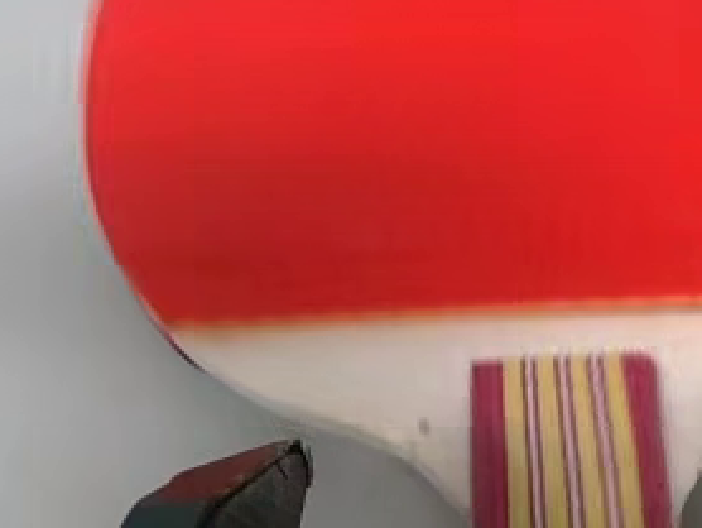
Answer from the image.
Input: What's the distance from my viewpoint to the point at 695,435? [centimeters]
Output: I'd estimate 14.0 centimeters.
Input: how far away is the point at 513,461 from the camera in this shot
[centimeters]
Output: 13.7 centimeters from the camera.
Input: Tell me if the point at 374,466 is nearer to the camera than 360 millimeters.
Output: Yes.
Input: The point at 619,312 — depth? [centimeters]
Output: 15.1 centimeters from the camera.
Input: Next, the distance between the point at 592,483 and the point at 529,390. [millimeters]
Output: Around 17 millimeters, point to point.
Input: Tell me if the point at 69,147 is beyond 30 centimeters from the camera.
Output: No.
